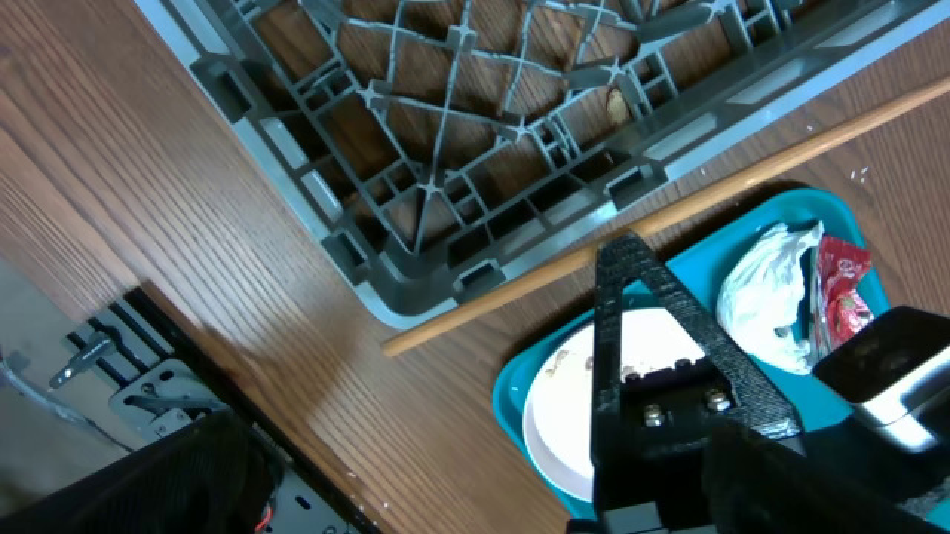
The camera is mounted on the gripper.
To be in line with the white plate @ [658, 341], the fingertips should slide 5.6 inches to the right.
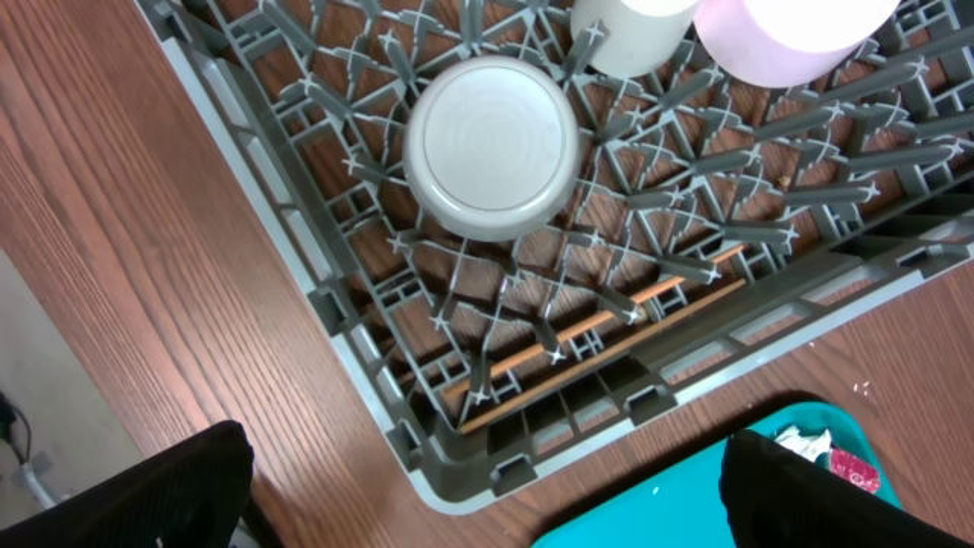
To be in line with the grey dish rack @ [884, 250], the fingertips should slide 10.4 inches to the right.
